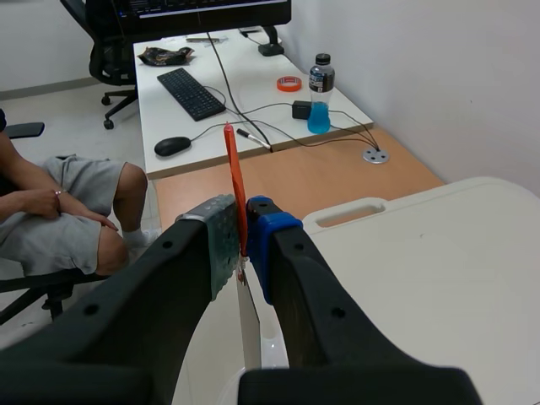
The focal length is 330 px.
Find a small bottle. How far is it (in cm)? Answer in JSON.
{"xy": [323, 73], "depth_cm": 85.6}
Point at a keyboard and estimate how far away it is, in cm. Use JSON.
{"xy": [188, 92], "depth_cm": 117.8}
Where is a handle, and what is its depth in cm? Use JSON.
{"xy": [314, 221], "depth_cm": 46.6}
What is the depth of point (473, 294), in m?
0.373
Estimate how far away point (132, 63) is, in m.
2.130
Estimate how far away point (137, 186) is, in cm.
120.2
